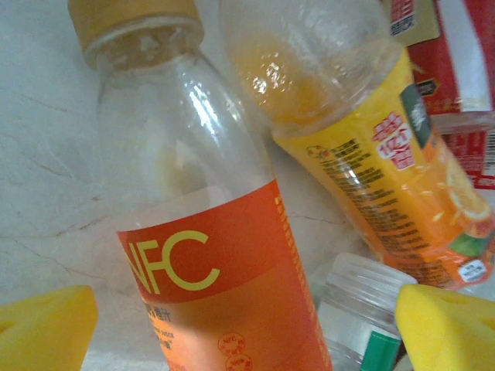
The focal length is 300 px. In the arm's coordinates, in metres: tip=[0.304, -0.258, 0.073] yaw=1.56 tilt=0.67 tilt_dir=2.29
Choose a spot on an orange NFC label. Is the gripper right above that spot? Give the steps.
Orange NFC label: at (220, 277)
Spot straight below the gripper: (245, 301)
Gap right in the picture ≈ -0.010 m
Gap up in the picture ≈ 0.010 m
Picture right, in the arm's axes = (cos(yaw), sin(yaw)) = (cos(1.56), sin(1.56)) = (0.011, 1.000)
Picture up, in the arm's axes = (-sin(yaw), cos(yaw)) = (-1.000, 0.011)
Move = gap right * picture right + gap up * picture up = -0.010 * (0.011, 1.000) + 0.010 * (-1.000, 0.011) = (-0.010, -0.010) m
Target = tip + move = (0.304, -0.258) + (-0.010, -0.010) = (0.294, -0.268) m
Length of the move = sqrt((-0.010)^2 + (-0.010)^2) = 0.014 m
Lined up (within 0.02 m)? 0.014 < 0.02, so yes
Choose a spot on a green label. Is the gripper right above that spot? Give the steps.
Green label: at (413, 103)
Spot straight below the gripper: (245, 301)
Gap right in the picture ≈ 0.068 m
Gap up in the picture ≈ 0.066 m
Picture right, in the arm's axes = (cos(yaw), sin(yaw)) = (cos(1.56), sin(1.56)) = (0.011, 1.000)
Picture up, in the arm's axes = (-sin(yaw), cos(yaw)) = (-1.000, 0.011)
Move = gap right * picture right + gap up * picture up = 0.068 * (0.011, 1.000) + 0.066 * (-1.000, 0.011) = (-0.065, 0.069) m
Target = tip + move = (0.304, -0.258) + (-0.065, 0.069) = (0.239, -0.189) m
Length of the move = sqrt((-0.065)^2 + 0.069^2) = 0.095 m
Lined up (within 0.02 m)? 0.095 >= 0.02, so no
